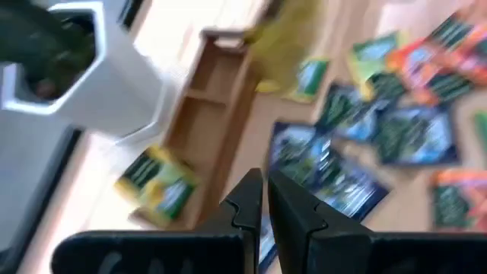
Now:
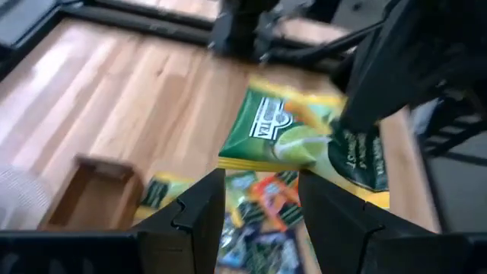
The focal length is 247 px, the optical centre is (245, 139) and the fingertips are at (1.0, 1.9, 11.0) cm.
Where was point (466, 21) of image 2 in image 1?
out of view
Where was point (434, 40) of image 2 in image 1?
out of view
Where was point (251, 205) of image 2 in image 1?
[387, 77]
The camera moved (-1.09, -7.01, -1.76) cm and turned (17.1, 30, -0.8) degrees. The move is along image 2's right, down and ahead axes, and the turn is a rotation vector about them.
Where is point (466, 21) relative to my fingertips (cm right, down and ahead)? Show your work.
Same point in image 1: out of view, so can't triangulate
Estimated depth ≈ 11.6 cm
Right of the camera = (x − centre x) × depth ÷ focal length = (466 − 245) × 11.6 ÷ 247 = 10.4 cm
Down from the camera = (y − centre y) × depth ÷ focal length = (21 − 139) × 11.6 ÷ 247 = -5.5 cm
Offset = (right, down, depth) − fingertips = (10.4, -5.5, 11.6) − (1.0, 1.9, 11.0) = (9.4, -7.4, 0.6) cm
Between the fingers? no
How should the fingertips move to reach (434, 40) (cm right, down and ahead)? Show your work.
Same point in image 1: out of view, so can't triangulate
Estimated depth ≈ 12.8 cm
Right of the camera ≈ 10.0 cm
Down from the camera ≈ -5.2 cm
Offset = (right, down, depth) − fingertips = (10.0, -5.2, 12.8) − (1.0, 1.9, 11.0) = (9.0, -7.1, 1.8) cm
Between the fingers? no
